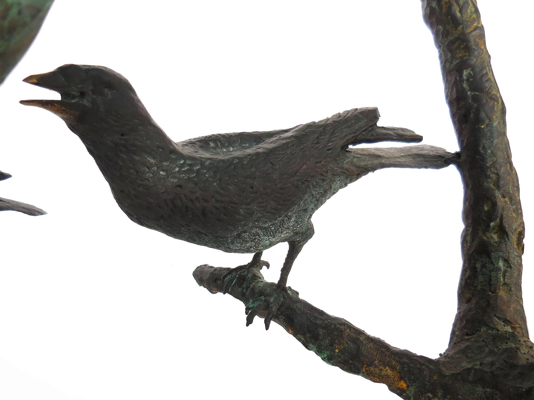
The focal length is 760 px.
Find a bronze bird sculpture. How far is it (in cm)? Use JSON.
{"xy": [222, 166], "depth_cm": 48.3}
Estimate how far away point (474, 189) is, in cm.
52.5
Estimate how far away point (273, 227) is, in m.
0.499
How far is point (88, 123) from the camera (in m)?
0.445
